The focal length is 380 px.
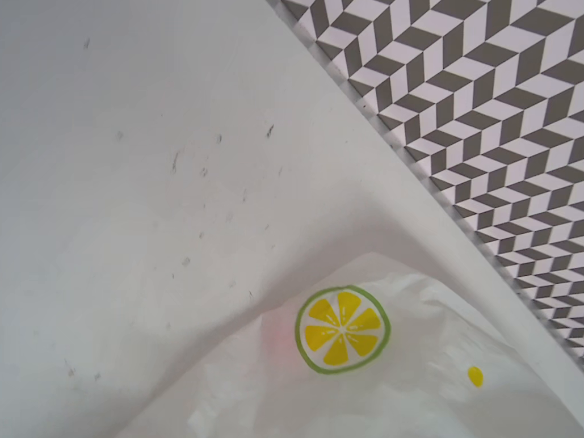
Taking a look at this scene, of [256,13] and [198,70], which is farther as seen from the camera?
[256,13]

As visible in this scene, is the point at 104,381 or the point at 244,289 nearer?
the point at 104,381

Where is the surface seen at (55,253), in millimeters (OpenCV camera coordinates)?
(-148, 21, 223)

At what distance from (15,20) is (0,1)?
13mm

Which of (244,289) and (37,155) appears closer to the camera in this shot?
(37,155)

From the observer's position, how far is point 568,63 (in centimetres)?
35.5

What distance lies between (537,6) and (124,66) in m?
0.321

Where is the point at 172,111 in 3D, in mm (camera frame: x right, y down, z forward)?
(-94, -76, 297)

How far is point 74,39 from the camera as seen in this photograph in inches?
10.47

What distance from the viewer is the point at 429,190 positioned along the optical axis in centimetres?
48.3

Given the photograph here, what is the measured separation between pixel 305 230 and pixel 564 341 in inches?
19.11

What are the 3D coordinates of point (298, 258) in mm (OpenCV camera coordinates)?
(5, 35, 338)

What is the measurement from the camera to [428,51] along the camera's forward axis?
1.273ft

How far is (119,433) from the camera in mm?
218

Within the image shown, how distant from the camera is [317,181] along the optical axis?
37.3 centimetres

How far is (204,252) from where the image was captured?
0.283m

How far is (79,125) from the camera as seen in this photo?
9.94 inches

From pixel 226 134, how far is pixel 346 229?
0.473 feet

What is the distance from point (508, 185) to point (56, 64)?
1.468 ft

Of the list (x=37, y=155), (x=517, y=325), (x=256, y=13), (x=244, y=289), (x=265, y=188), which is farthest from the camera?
(x=517, y=325)

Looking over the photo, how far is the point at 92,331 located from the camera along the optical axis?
8.83 inches

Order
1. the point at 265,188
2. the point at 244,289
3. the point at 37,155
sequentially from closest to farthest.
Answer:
the point at 37,155 → the point at 244,289 → the point at 265,188

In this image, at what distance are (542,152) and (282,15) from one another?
0.942 ft
